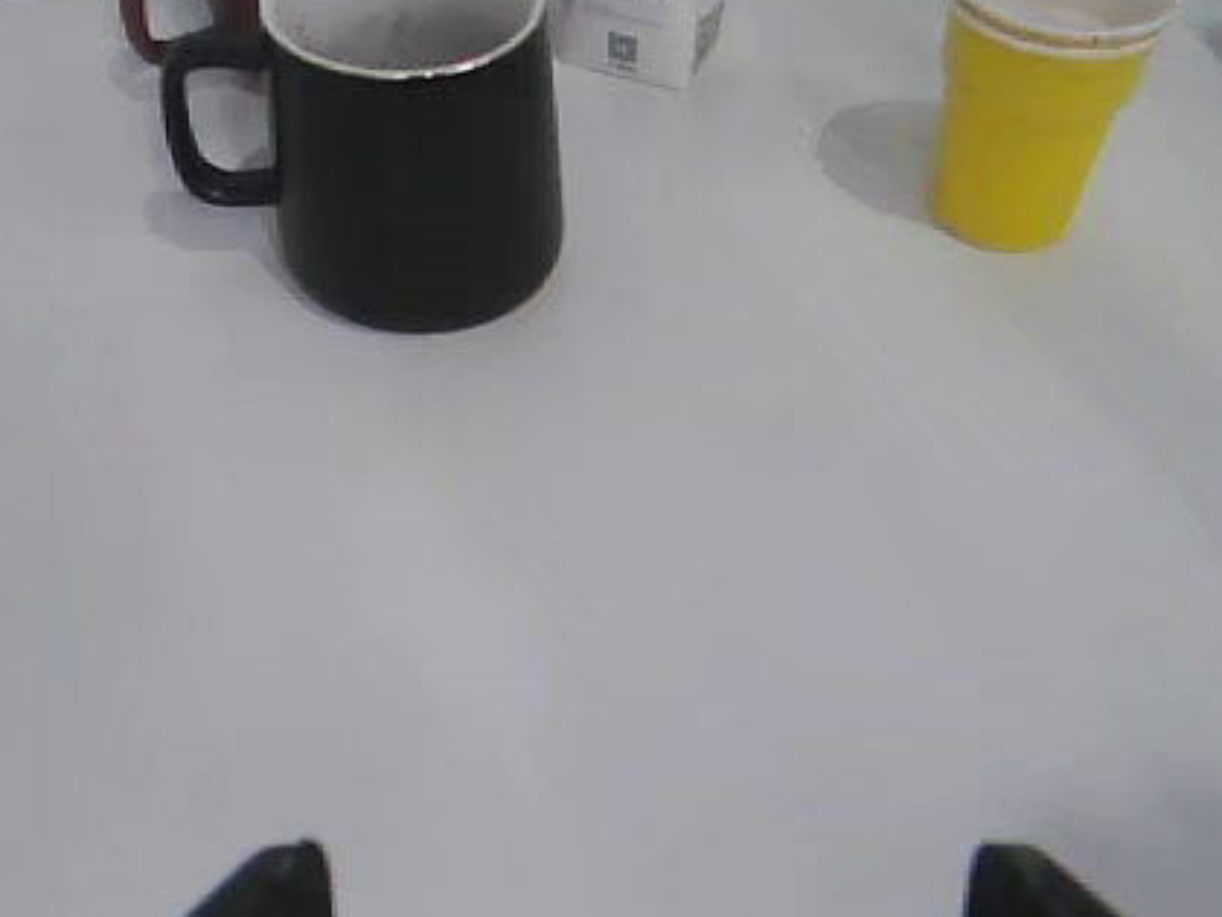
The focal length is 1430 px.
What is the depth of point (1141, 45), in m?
0.418
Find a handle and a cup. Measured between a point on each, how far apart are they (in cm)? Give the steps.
Handle: at (205, 50), depth ~ 41.6 cm
Cup: at (411, 176), depth ~ 40.2 cm
Difference in the image plane ~ 7.3 cm
Depth difference = 41.6 - 40.2 = 1.4 cm
Distance = sqrt(difference in the image plane**2 + depth difference**2) = sqrt(7.3**2 + 1.4**2) = 7.4 cm
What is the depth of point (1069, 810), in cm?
33.3
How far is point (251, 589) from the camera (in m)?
0.371
